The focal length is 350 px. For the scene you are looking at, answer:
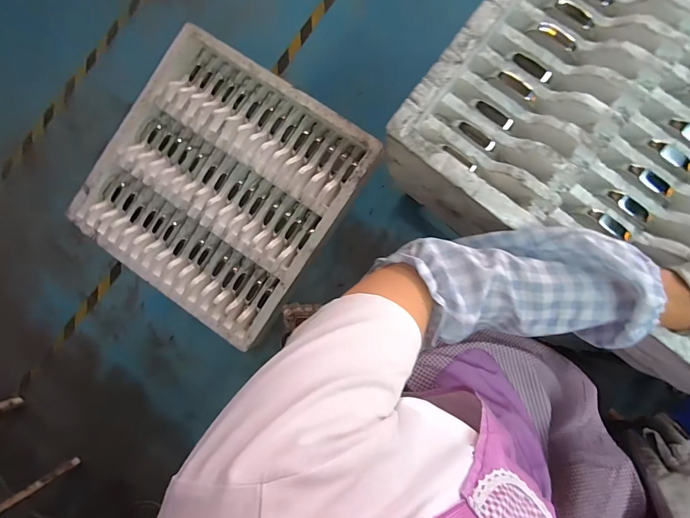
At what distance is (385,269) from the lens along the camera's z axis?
331mm

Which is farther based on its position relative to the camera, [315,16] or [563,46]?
[315,16]

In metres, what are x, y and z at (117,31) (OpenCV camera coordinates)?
(-1.011, -1.011, 1.554)

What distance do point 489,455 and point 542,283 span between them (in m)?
0.16

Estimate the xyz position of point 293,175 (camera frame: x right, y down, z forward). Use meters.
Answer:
(-0.116, -0.190, 0.794)

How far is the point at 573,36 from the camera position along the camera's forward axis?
403 millimetres

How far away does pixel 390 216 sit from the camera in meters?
1.31

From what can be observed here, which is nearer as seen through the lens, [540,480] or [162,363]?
[540,480]

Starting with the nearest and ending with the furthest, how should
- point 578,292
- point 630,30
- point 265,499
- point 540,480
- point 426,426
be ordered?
point 265,499 → point 426,426 → point 578,292 → point 630,30 → point 540,480

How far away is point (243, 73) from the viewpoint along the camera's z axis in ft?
2.74

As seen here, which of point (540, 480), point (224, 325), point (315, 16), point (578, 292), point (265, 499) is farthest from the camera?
point (315, 16)

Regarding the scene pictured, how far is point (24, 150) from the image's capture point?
63.58 inches

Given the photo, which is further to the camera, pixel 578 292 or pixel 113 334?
pixel 113 334

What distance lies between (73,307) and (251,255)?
1202mm

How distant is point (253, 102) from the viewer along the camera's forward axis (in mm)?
835

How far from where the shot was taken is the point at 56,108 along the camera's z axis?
1603 mm

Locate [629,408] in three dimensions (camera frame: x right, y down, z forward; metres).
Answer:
(0.976, 0.513, 1.200)

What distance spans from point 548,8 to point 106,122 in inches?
72.59

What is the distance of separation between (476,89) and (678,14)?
0.20 m

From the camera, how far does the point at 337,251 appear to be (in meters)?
1.33

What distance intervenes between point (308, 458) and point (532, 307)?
271 millimetres

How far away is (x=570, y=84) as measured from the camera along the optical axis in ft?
1.30

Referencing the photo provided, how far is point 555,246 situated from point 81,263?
70.22 inches
